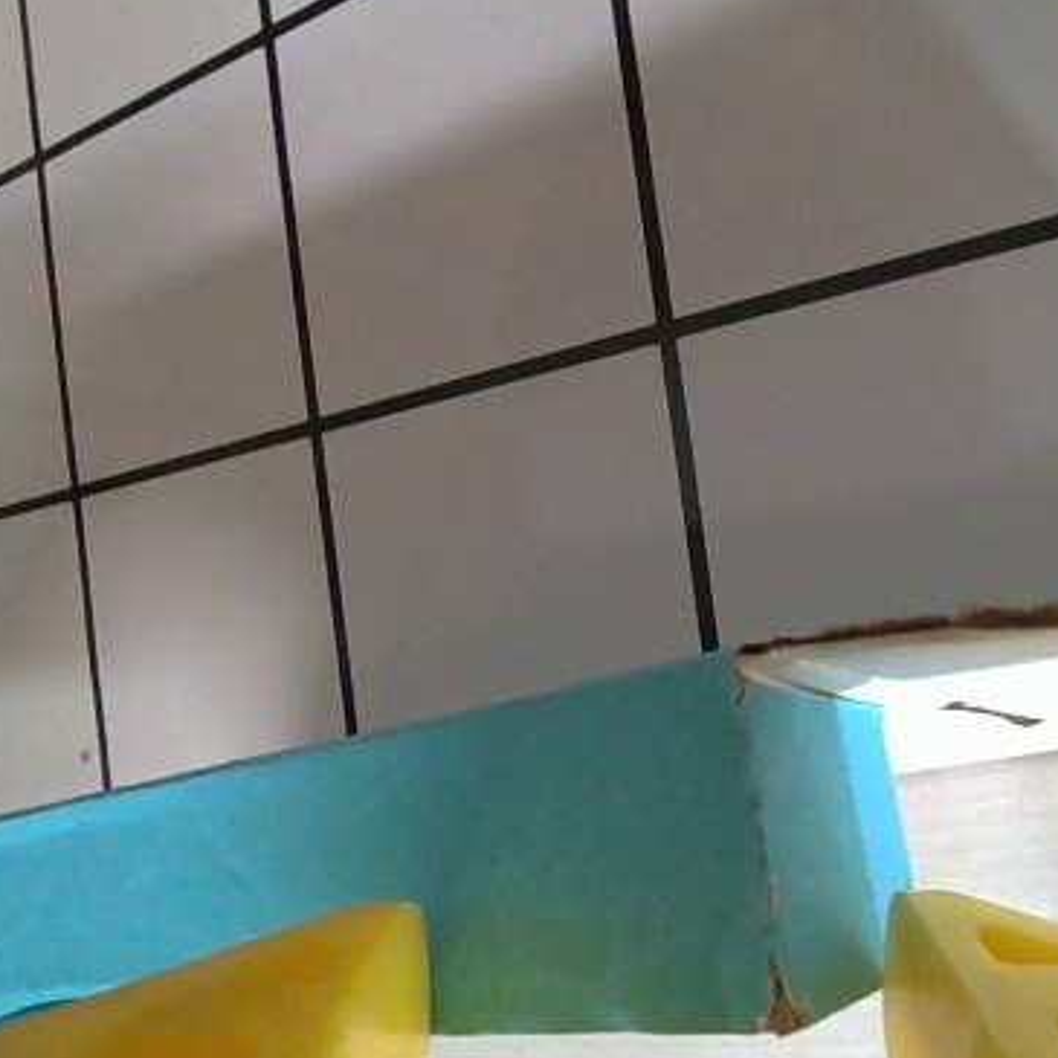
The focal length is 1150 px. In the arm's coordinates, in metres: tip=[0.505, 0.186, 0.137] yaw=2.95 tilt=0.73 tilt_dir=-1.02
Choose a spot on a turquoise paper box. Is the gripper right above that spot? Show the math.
Turquoise paper box: pixel (659, 850)
Where the gripper would land: (653, 959)
Offset right in the image ≈ 0.004 m
Offset up in the image ≈ 0.010 m
Image right, in the arm's axes = (cos(yaw), sin(yaw)) = (cos(2.95), sin(2.95)) = (-0.982, 0.190)
Image up, in the arm's axes = (-sin(yaw), cos(yaw)) = (-0.190, -0.982)
Move = offset right × image right + offset up × image up = 0.004 × (-0.982, 0.190) + 0.010 × (-0.190, -0.982) = (-0.006, -0.009) m
Goal = tip + move = (0.505, 0.186) + (-0.006, -0.009) = (0.499, 0.177) m
Length of the move = √((-0.006)² + (-0.009)²) = 0.011 m
Lined up (within 0.02 m)? 0.011 < 0.02, so yes
